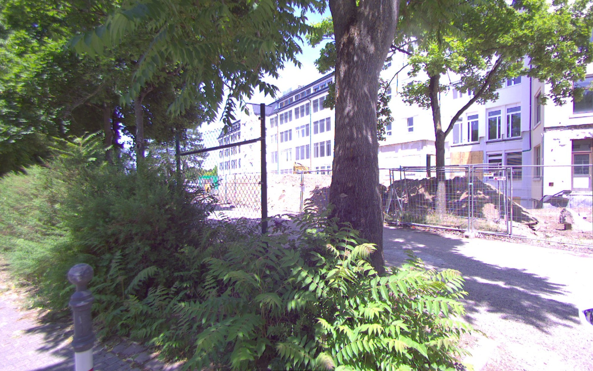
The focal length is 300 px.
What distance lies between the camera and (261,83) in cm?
199

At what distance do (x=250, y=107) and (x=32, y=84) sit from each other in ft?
25.2

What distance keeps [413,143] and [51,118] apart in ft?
104

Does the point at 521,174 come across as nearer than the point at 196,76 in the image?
No

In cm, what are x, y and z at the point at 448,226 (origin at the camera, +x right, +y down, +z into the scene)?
(473, 118, 959)

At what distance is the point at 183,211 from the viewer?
409 centimetres

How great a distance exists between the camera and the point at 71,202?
11.7 ft

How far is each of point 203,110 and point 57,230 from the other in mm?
2568

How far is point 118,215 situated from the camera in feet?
10.2

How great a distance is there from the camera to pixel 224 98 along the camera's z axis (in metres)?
2.38

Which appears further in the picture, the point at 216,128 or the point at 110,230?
the point at 110,230

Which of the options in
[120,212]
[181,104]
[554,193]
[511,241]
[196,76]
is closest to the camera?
[196,76]

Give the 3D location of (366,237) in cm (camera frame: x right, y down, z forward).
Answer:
(188, 132, 845)

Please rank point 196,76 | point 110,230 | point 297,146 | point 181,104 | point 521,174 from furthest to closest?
point 297,146 → point 521,174 → point 110,230 → point 181,104 → point 196,76

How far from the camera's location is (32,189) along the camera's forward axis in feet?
15.0

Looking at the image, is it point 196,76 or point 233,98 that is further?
point 233,98

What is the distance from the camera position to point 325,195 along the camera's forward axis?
292cm

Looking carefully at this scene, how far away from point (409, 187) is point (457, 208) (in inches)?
90.5

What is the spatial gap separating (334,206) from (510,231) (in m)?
8.50

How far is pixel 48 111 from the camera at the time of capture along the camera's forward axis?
1012 centimetres

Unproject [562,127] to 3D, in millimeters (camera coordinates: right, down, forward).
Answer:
(18870, -4143, 21751)

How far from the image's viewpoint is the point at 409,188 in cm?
1477

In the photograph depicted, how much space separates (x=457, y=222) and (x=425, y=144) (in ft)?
85.5
